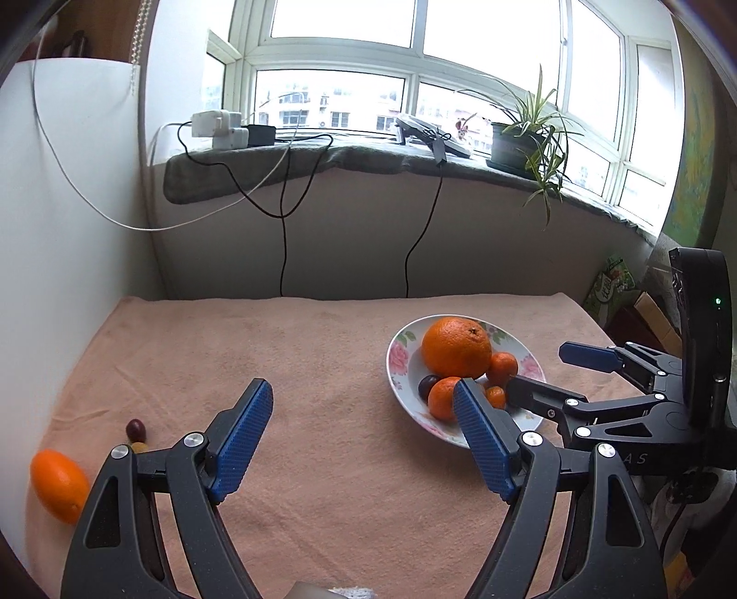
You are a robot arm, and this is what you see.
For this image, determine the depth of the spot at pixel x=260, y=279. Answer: 49.4 cm.
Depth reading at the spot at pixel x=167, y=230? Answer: It's roughly 41.6 cm from the lens.
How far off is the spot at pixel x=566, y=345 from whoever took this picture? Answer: 19.1 cm from the camera.
